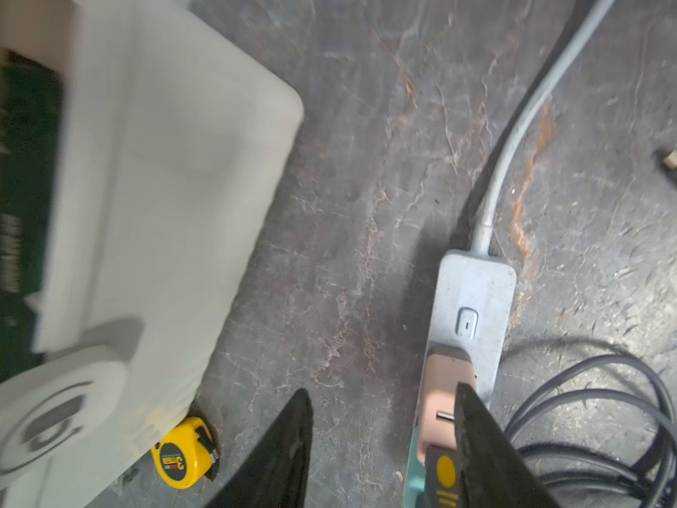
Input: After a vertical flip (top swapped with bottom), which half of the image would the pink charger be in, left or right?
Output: Right.
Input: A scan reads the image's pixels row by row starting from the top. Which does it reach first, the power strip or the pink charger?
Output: The power strip.
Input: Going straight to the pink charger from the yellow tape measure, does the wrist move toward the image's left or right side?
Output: Right.
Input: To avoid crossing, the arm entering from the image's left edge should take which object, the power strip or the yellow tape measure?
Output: The yellow tape measure.
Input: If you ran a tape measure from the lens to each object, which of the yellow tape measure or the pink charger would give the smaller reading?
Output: The pink charger.
